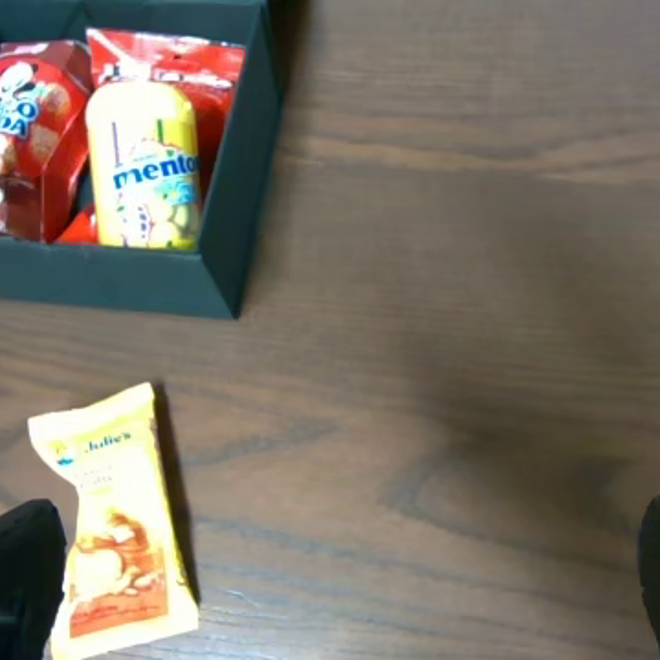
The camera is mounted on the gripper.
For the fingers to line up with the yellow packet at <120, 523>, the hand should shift eleven centimetres to the left.
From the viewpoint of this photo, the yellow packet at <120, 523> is twenty-nine centimetres away.
